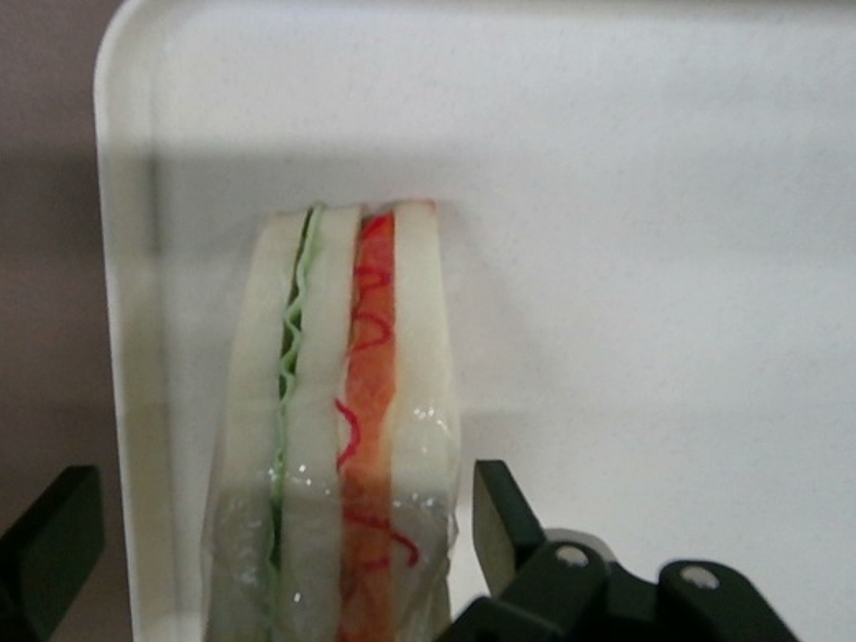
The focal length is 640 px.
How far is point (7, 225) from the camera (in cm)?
18.9
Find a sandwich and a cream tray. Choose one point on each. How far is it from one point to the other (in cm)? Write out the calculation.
Sandwich: pixel (335, 360), depth ≈ 13.4 cm
Cream tray: pixel (630, 194), depth ≈ 17.5 cm
Difference in the image plane ≈ 8.8 cm
Depth difference = 17.5 - 13.4 = 4.1 cm
Total distance = √(difference in the image plane² + depth difference²) = √(8.8² + 4.1²) = 9.7 cm
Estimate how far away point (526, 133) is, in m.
0.17
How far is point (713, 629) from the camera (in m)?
0.09
